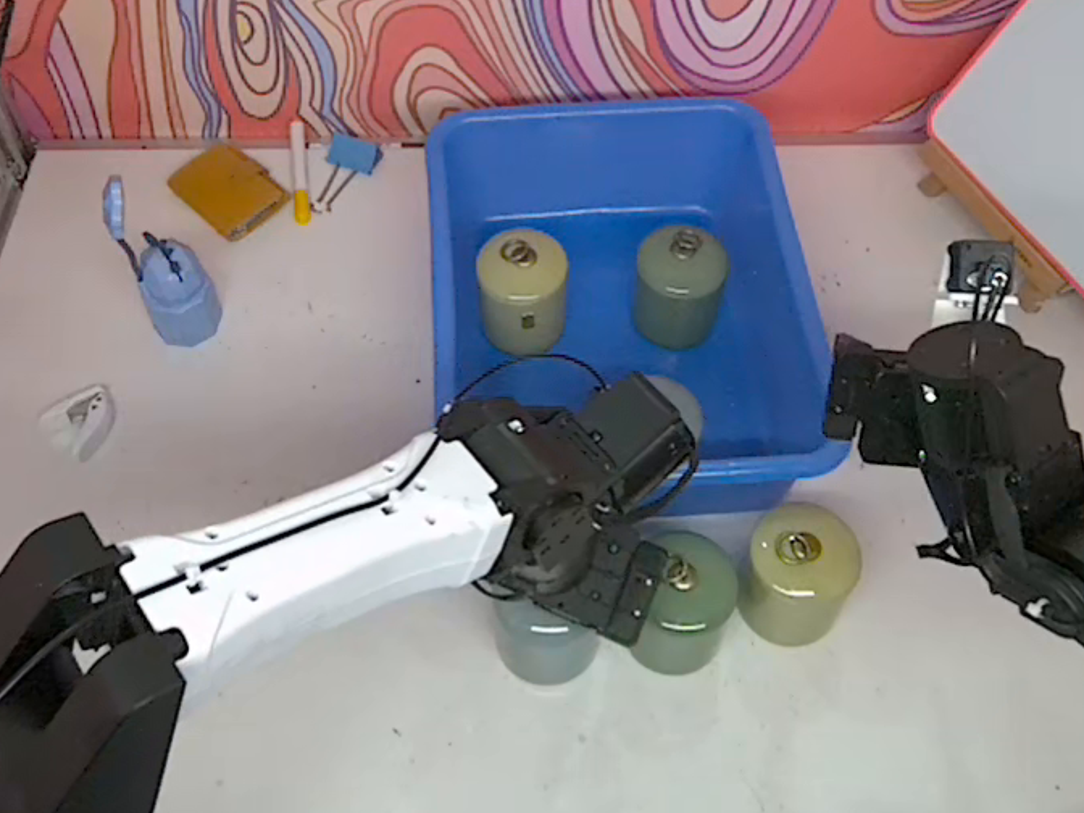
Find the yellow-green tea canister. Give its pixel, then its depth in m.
(804, 557), 0.836 m
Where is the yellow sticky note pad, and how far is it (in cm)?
(233, 194), 117.3 cm
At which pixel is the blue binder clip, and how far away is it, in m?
(349, 155), 1.207 m
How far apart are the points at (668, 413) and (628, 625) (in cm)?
17.0
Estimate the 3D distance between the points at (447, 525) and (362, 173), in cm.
70.3
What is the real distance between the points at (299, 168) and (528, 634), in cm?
55.6
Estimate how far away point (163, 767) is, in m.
0.467
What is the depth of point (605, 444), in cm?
65.0
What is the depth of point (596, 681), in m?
0.879
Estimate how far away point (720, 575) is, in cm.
83.1
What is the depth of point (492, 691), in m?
0.880
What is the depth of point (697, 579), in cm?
82.8
